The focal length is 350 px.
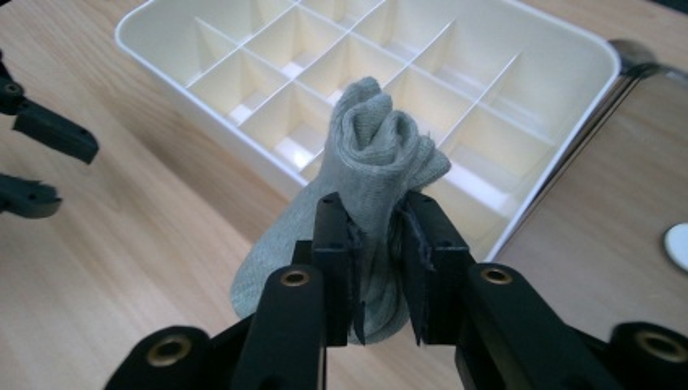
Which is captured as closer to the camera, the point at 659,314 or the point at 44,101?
the point at 659,314

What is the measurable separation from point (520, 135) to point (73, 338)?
326mm

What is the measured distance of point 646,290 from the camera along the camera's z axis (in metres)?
0.226

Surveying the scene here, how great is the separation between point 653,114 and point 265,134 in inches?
12.29

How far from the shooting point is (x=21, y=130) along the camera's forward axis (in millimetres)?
194

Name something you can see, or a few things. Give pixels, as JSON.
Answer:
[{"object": "white plastic divided organiser tray", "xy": [195, 114]}]

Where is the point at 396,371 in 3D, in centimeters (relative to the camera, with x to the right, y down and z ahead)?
(3.2, 10.7, 21.4)

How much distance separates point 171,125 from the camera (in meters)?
0.306

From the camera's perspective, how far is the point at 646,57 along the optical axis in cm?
31.1

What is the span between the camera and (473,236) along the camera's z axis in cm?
23.7

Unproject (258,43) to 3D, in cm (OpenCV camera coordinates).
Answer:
(-7.0, -12.5, 28.9)

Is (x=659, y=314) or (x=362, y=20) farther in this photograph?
(x=362, y=20)

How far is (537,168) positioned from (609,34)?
8.27 inches

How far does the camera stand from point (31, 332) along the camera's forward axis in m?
0.236

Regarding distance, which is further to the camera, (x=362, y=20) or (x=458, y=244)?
(x=362, y=20)

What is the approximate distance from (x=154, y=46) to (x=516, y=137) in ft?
0.916

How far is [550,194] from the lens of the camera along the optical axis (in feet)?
0.847

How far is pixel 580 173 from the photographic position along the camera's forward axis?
0.264 metres
